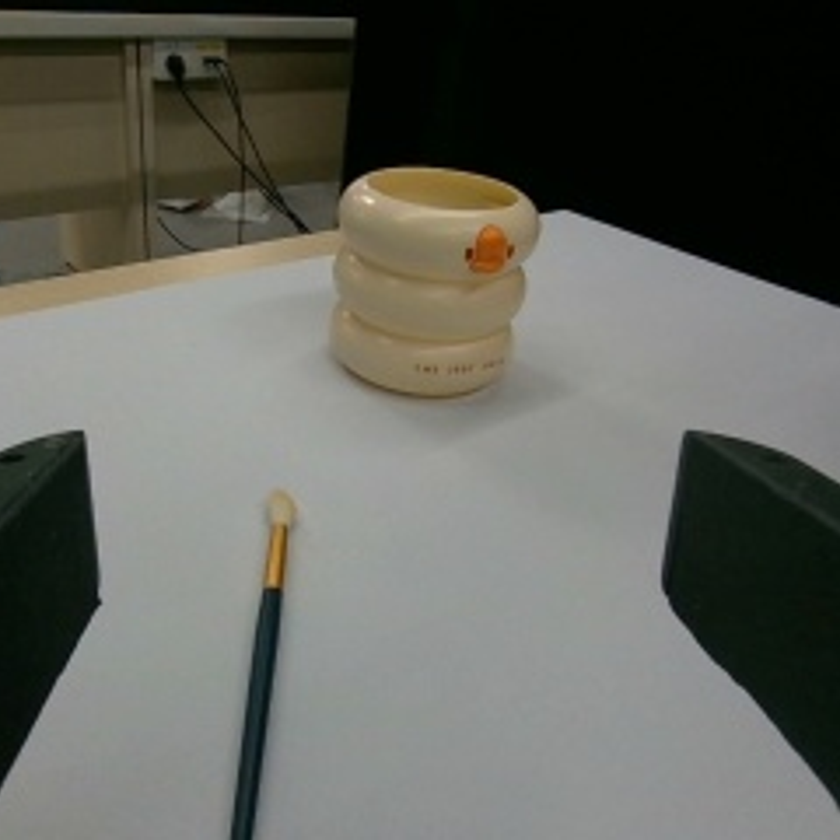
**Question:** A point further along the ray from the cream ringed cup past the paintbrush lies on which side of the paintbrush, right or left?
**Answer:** Left.

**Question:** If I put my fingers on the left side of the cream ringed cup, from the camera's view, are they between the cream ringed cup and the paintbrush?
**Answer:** Yes.

